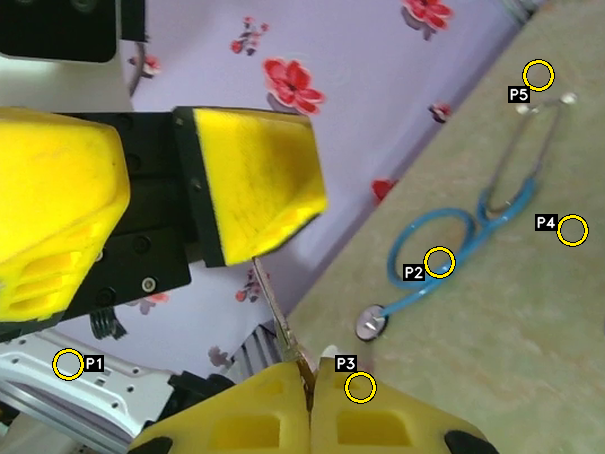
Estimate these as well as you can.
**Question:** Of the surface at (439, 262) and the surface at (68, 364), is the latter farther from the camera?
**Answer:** Nope.

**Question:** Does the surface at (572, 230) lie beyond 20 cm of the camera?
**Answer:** Yep.

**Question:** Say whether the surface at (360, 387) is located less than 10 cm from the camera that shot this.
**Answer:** Yep.

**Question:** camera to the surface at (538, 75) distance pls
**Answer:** The surface at (538, 75) sits about 57.9 cm away.

